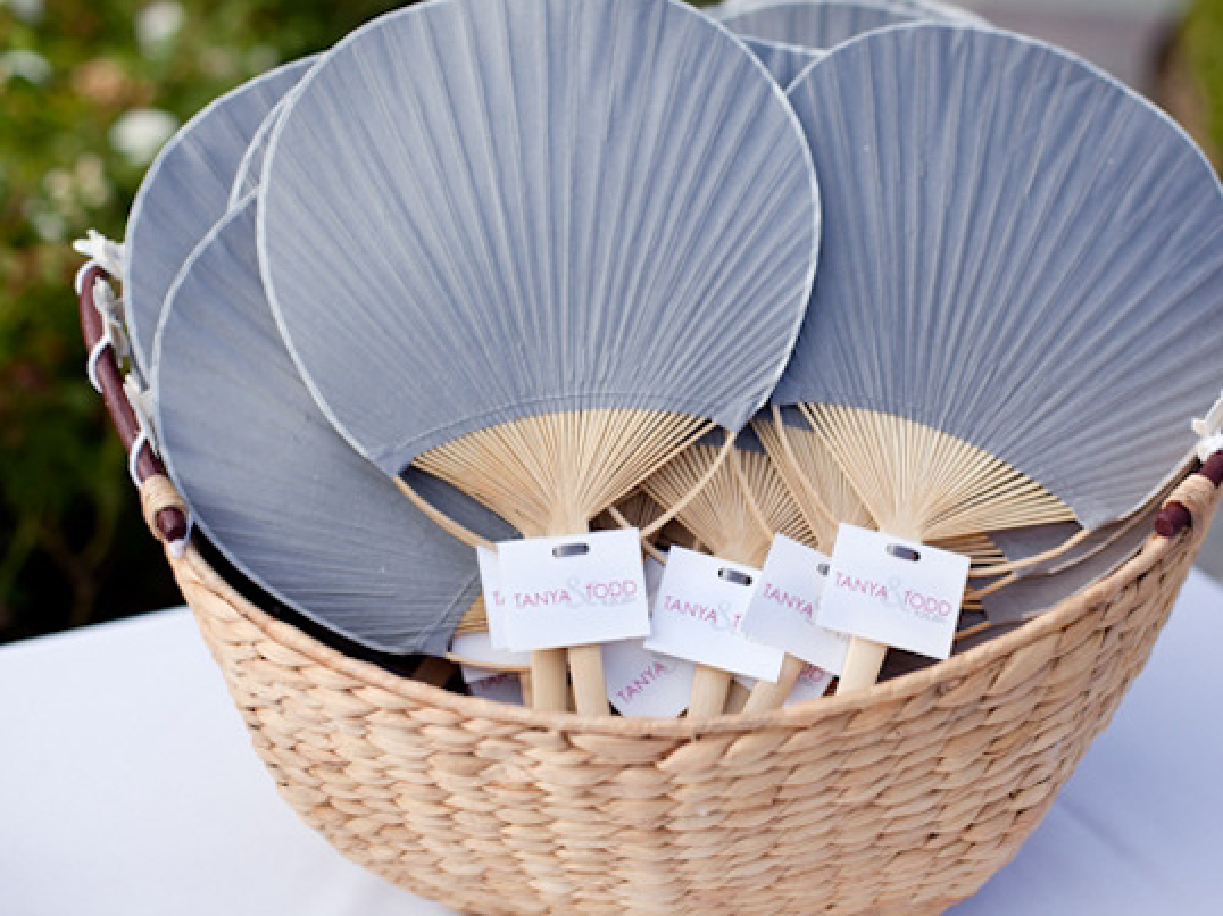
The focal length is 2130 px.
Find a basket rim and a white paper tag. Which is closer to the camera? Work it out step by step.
Basket rim: at (724, 721), depth ≈ 82.4 cm
White paper tag: at (569, 589), depth ≈ 93.6 cm
Depths: 82.4 < 93.6
Answer: basket rim
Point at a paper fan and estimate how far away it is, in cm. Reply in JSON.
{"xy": [539, 239], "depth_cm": 101.5}
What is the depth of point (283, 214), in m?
0.977
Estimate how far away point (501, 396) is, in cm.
99.8
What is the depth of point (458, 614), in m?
0.994
